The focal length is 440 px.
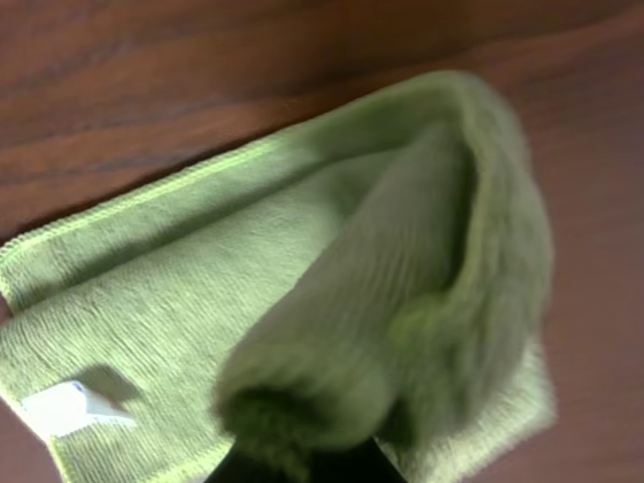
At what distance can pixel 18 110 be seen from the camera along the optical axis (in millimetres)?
146

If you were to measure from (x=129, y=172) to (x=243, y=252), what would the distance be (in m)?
0.05

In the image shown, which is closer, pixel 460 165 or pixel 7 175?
pixel 460 165

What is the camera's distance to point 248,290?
15.6cm

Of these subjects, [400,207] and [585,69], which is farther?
[585,69]

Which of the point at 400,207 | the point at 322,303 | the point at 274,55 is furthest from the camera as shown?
the point at 274,55

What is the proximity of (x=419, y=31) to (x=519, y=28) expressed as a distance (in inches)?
1.28

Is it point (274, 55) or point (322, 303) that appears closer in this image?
point (322, 303)

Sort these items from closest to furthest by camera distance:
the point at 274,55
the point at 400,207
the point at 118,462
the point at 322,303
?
the point at 322,303 < the point at 400,207 < the point at 274,55 < the point at 118,462

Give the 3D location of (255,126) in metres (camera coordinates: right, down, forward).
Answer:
(-0.023, -0.040, 0.150)

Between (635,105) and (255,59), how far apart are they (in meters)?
0.13

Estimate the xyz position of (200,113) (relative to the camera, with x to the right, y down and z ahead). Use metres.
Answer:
(-0.042, -0.044, 0.148)

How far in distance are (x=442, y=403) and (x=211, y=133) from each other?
4.41 inches

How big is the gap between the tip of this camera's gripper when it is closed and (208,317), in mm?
72

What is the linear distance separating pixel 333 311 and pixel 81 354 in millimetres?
121

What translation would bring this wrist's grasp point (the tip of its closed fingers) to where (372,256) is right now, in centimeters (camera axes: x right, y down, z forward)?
(1.6, -3.1, 0.1)

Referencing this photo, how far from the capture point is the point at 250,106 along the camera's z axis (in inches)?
5.82

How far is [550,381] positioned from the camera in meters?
0.18

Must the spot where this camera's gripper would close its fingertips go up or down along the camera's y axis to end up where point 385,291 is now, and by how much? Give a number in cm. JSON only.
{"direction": "up", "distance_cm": 2.4}

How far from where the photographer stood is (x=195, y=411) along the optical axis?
16.5 centimetres

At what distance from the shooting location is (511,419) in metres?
0.18

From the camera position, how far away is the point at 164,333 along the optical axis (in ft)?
0.52

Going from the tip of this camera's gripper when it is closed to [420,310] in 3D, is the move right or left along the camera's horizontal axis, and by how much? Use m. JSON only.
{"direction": "right", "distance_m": 0.026}

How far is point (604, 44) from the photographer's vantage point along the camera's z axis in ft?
0.48

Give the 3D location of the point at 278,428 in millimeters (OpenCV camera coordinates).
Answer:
(-7, 29, 67)

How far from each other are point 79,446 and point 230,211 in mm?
111

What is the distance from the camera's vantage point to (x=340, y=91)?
148 mm
